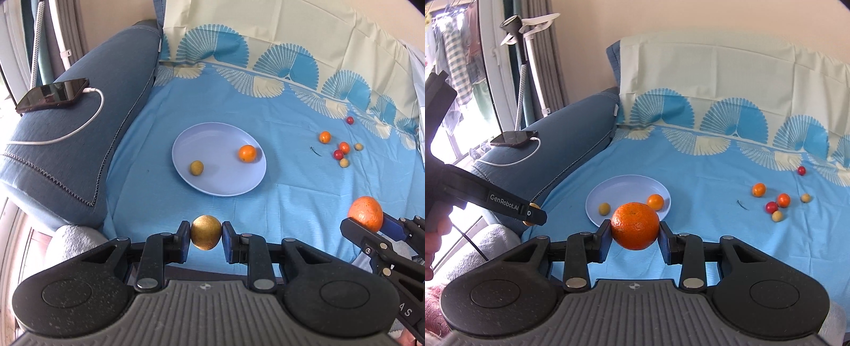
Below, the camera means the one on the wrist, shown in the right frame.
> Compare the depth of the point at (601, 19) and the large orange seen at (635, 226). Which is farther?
point at (601, 19)
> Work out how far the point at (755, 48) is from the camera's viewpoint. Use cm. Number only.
51.5
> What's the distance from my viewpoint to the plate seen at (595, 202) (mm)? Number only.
477
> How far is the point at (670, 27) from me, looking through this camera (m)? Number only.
0.688
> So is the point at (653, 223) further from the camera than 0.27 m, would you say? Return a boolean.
false
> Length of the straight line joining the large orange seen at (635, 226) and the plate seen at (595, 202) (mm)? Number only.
373
